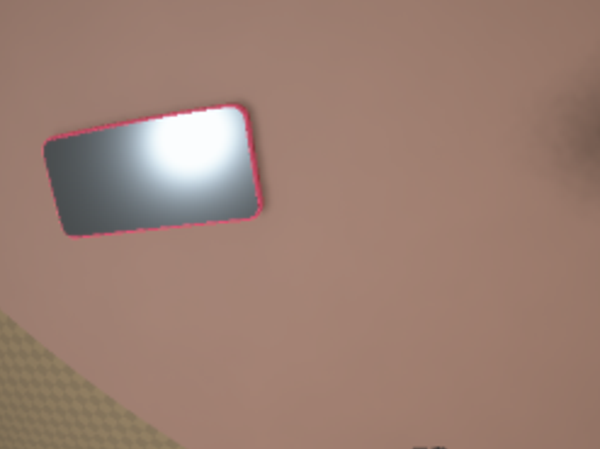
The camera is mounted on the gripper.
**How far away from the viewer does the phone at (156,173) sit, in cm?**
Around 32.1 cm

**What's the distance to point (516,416) from the camera position, in cm?**
Around 35.7 cm

**how about point (416,377), is it farther than 60 cm from the camera
Write 1 for yes and 0 for no.**
0

**How far are point (278,23) and point (416,377) from each other, in cm?**
Around 25.4 cm

**Distance of point (457,54) from the lens, in cm?**
Around 27.7 cm

**I need the actual distance from point (516,416) to the phone at (156,173), not the on-screen one. [cm]**
Around 31.2 cm

**does the camera sit more than 40 cm from point (426,222)
Write 1 for yes and 0 for no.**
0

**Point (110,421) is it farther from camera than point (557,40)? Write 1 for yes and 0 for no.**
1

